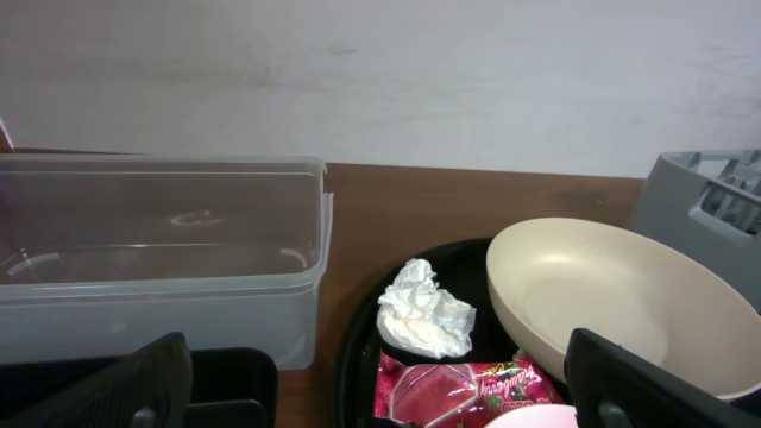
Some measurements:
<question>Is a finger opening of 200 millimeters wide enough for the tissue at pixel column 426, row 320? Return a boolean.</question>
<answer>True</answer>
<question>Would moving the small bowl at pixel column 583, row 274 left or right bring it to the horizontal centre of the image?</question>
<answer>Left</answer>
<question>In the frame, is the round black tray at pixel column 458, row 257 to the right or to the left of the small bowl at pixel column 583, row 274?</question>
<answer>Left</answer>
